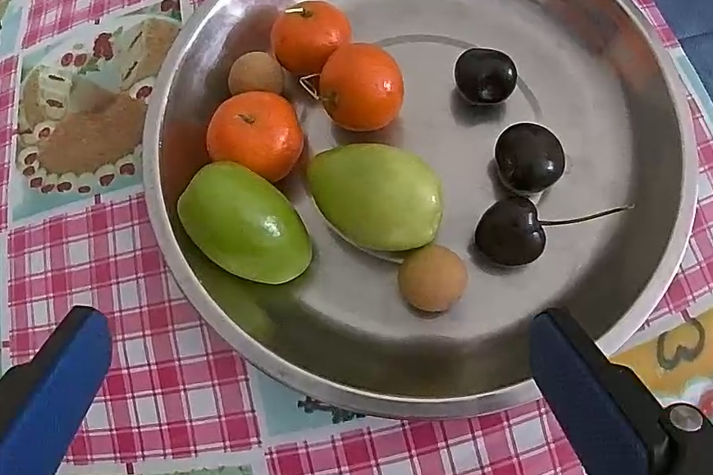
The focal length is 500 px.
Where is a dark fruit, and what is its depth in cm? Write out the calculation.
Location: (484, 73)
Edge pixels: (485, 48), (485, 105)
Size in the image = 105 - 48 = 57 px
Actual size ≈ 2.5 cm
Depth = focal length * actual size / size in the image = 500 * 2.5 / 57 = 21.9 cm
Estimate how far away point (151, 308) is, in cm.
21.0
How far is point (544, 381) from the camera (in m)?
0.095
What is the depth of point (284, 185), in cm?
22.3
